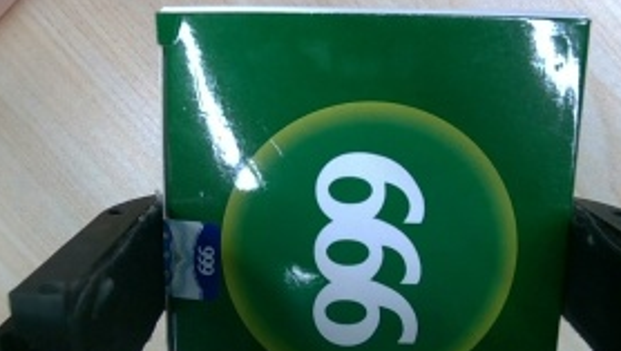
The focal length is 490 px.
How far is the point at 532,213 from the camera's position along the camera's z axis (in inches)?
3.13

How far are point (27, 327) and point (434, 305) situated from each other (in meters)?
0.061

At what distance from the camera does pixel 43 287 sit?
0.062 meters

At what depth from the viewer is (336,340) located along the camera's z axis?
82 millimetres

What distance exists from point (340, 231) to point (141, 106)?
0.110m

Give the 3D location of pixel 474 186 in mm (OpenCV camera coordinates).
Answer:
(27, 2, 79)

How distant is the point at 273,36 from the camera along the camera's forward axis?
0.076m

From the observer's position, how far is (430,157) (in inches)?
3.08

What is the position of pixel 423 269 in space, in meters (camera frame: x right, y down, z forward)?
(0.019, 0.016, 0.081)

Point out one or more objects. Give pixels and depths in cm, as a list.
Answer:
- green box (367, 244): 8.0 cm

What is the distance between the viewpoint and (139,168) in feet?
0.551

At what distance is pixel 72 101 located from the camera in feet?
0.545

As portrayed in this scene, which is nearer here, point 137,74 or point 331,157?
point 331,157

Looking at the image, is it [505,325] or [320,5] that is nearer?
[505,325]

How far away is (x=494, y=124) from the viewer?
77 mm

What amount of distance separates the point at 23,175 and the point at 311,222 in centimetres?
13.6
